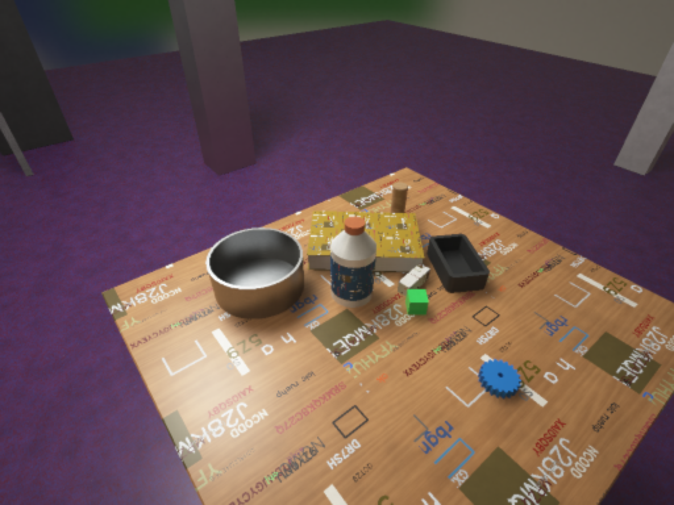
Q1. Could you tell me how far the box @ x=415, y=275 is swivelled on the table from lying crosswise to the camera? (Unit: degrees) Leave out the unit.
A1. 47

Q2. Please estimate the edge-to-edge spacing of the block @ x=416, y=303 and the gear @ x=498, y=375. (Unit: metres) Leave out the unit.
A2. 0.114

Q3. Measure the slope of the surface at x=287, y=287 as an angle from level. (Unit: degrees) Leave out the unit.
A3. 90

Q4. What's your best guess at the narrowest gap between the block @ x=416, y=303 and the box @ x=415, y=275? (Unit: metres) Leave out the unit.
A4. 0.009

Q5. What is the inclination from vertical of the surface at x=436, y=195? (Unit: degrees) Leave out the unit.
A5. 90

